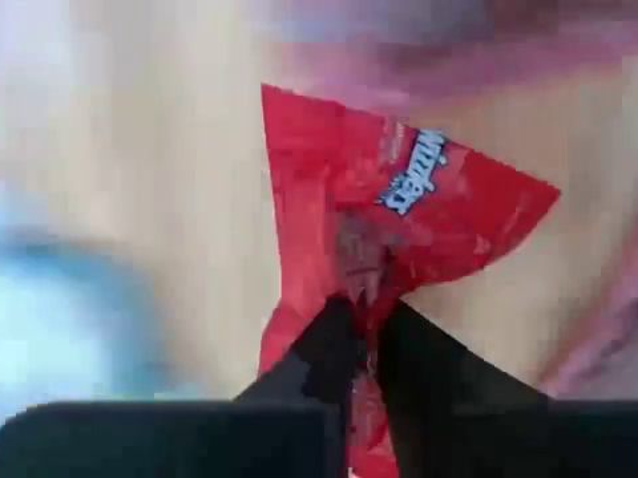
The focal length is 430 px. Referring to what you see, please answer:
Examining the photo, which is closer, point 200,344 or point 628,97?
point 628,97

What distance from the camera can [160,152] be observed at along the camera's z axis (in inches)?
7.71

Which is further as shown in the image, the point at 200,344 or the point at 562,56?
the point at 200,344

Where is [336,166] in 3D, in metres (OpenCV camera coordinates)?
(0.004, -0.017, 0.104)

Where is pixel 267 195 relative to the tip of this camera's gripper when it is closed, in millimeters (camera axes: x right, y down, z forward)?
(-34, -38, 71)

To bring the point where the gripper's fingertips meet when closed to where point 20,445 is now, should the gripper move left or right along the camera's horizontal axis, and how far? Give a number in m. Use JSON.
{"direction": "left", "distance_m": 0.037}

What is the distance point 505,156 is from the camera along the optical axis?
0.14m

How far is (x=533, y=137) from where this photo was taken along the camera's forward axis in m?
0.14

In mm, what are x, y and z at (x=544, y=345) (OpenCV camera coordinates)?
(81, 38, 152)

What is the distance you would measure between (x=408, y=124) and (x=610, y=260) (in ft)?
0.27

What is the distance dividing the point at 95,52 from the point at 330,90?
0.12 m

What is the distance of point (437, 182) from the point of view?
3.94 inches

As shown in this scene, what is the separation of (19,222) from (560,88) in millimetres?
268

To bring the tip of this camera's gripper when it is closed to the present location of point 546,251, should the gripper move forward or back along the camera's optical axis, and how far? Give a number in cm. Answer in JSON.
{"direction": "forward", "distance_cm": 3.5}

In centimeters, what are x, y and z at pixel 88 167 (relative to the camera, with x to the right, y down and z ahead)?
(-11.4, -3.5, 21.5)

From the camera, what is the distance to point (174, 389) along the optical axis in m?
0.21

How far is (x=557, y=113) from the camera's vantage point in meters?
0.13

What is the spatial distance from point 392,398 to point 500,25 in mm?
120

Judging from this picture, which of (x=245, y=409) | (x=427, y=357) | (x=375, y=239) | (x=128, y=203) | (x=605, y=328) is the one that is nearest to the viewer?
(x=245, y=409)

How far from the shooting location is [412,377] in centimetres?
6.8

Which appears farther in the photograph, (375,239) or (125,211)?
(125,211)

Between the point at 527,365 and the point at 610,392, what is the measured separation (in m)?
0.03

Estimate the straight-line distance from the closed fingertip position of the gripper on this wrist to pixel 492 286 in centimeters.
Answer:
6.8

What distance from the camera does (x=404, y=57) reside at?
14.8cm

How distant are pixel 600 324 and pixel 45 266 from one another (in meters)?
0.25

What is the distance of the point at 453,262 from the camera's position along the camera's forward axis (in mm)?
102

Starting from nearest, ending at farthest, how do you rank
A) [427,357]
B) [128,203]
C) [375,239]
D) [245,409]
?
[245,409] < [427,357] < [375,239] < [128,203]
